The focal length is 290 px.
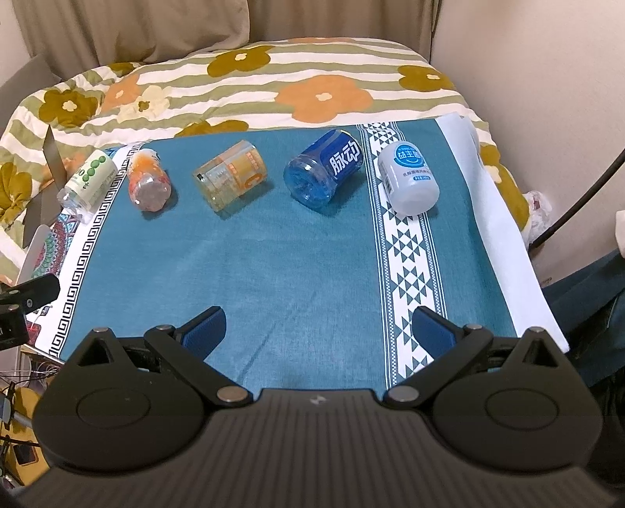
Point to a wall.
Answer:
(547, 78)

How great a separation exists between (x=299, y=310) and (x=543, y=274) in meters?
0.795

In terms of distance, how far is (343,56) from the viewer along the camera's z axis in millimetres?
970

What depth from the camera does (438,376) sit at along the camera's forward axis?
0.062 meters

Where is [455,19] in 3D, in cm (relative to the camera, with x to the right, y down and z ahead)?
(59.6, -94.6, 87.8)

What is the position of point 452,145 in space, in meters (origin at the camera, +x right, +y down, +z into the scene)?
(0.217, -0.152, 0.415)

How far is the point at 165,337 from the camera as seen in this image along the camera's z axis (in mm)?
81

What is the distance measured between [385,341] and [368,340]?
0.055ft

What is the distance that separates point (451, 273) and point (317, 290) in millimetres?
152

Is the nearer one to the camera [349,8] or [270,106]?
[270,106]

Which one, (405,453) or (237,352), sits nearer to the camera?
(405,453)

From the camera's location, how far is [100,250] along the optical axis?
0.334 m

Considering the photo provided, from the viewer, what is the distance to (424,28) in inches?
42.66

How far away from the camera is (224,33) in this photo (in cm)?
110.3

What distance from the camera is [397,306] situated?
11.34 inches

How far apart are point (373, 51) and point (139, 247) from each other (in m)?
1.148

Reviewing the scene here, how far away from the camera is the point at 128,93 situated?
3.138 ft

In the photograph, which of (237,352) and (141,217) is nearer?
(237,352)
